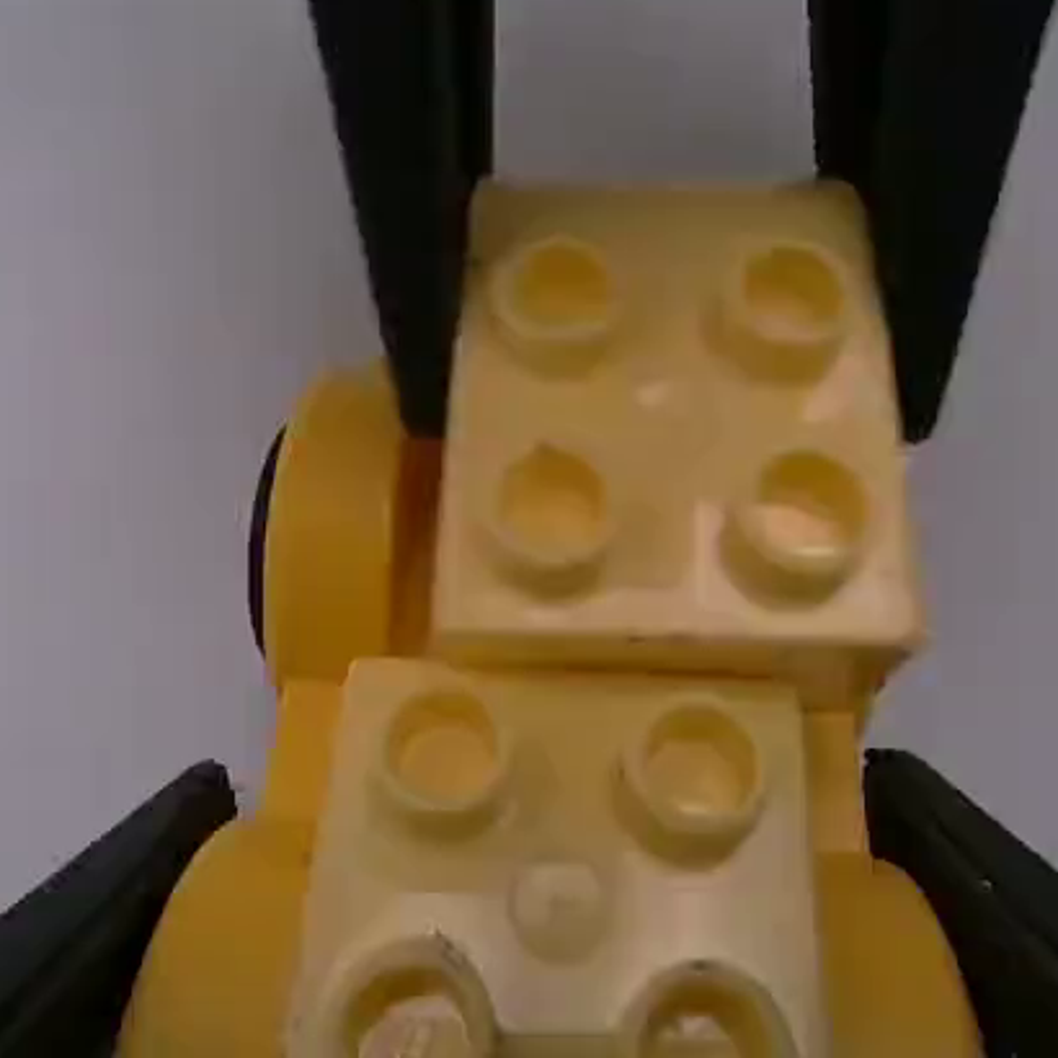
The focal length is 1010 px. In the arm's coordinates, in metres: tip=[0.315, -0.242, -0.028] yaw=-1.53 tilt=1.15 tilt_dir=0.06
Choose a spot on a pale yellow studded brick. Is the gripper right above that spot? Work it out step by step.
Pale yellow studded brick: pixel (566, 814)
Where the gripper would land: (551, 814)
Error right in the picture ~ 0.003 m
Error up in the picture ~ -0.010 m
Picture right, in the arm's axes = (cos(yaw), sin(yaw)) = (cos(-1.53), sin(-1.53)) = (0.041, -0.999)
Picture up, in the arm's axes = (-sin(yaw), cos(yaw)) = (0.999, 0.041)
Move = error right * picture right + error up * picture up = 0.003 * (0.041, -0.999) + (-0.010) * (0.999, 0.041) = (-0.010, -0.003) m
Goal = tip + move = (0.315, -0.242) + (-0.010, -0.003) = (0.305, -0.245) m
Distance to move = sqrt((-0.010)**2 + (-0.003)**2) = 0.010 m
Lined up (within 0.02 m)? 0.010 < 0.02, so yes
